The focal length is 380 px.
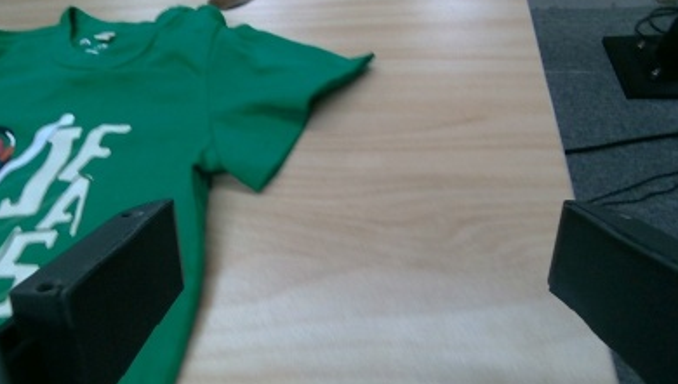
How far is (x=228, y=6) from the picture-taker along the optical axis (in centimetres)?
34.8

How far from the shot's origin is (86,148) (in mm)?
240

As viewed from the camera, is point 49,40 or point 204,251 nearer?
point 204,251

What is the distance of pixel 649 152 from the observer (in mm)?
963

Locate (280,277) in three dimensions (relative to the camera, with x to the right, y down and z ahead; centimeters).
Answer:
(-2.6, 3.8, 17.0)

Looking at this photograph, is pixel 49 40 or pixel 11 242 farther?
pixel 49 40

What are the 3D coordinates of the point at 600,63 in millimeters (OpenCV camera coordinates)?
(826, -407, 1192)

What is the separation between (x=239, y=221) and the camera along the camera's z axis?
0.191 metres

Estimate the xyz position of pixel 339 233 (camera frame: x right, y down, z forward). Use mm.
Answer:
(0, 20, 179)

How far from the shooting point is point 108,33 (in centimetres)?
33.6

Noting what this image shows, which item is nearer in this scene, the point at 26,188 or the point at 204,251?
the point at 204,251

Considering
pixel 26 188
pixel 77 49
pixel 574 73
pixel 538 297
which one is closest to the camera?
pixel 538 297

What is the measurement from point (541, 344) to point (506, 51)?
185 millimetres

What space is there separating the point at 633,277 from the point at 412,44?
0.230 metres

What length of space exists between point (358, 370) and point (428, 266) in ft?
0.167

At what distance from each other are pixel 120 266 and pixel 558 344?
147 mm

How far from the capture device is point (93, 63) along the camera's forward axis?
0.307 meters

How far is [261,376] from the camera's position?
146 millimetres

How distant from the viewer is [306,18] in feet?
1.020

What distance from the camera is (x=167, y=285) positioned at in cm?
8.3

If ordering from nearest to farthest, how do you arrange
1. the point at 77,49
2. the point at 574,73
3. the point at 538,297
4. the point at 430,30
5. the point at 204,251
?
1. the point at 538,297
2. the point at 204,251
3. the point at 430,30
4. the point at 77,49
5. the point at 574,73

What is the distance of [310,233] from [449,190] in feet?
0.232

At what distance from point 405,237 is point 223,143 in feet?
0.387
